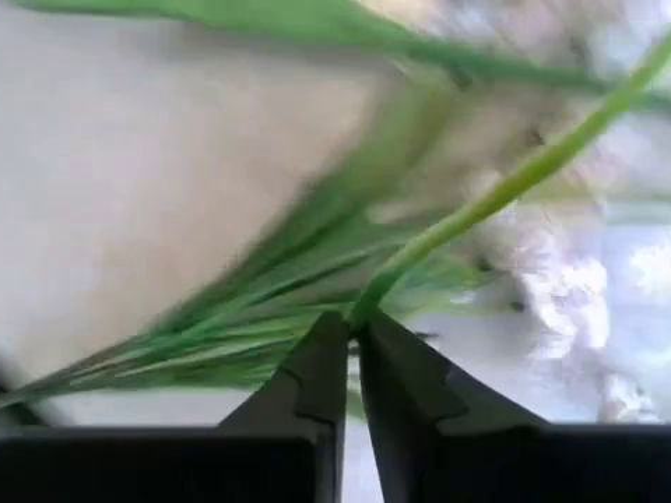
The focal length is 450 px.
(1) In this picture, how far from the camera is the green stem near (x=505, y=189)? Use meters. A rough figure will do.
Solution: 0.11 m
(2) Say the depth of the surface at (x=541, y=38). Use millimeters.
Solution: 104 mm
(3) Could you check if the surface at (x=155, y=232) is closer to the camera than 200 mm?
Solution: yes
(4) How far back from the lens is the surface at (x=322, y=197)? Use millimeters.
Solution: 129 mm
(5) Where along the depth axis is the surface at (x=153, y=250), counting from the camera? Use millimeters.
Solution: 158 mm
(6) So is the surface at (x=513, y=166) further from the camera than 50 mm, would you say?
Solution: yes
